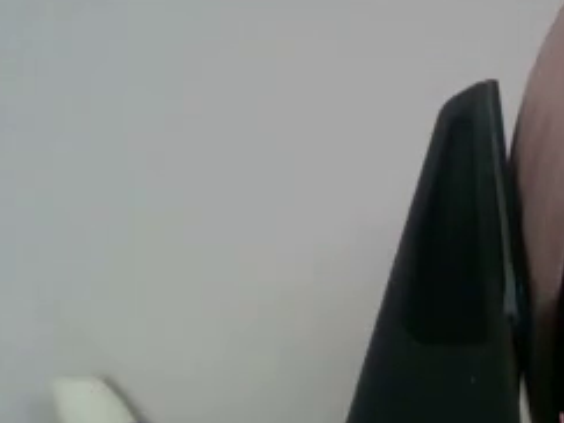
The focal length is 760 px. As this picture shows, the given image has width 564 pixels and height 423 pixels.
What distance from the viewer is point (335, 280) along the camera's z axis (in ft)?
1.095

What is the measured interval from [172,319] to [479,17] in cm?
26.1

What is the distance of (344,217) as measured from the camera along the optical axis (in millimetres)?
354

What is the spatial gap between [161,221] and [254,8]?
0.154 m

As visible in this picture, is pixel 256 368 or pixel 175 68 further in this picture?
pixel 175 68

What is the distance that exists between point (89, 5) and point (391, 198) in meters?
0.201

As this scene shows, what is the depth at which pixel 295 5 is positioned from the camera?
1.458ft

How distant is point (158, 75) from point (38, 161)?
0.074m

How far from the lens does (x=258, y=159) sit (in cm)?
37.4

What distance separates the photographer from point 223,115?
15.37 inches

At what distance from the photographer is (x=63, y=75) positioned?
403mm

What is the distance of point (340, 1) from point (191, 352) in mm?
235

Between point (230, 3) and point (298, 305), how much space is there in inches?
7.85

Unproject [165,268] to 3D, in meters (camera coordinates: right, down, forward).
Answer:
(-0.046, 0.023, 0.337)

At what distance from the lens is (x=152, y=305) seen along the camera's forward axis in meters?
0.327

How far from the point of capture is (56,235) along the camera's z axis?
1.136ft

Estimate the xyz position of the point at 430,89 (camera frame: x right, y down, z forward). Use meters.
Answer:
(0.080, -0.067, 0.407)

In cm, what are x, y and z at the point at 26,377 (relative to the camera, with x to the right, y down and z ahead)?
(-9.0, 5.9, 30.8)

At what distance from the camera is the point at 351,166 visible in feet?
1.220

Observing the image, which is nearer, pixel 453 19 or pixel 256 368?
pixel 256 368
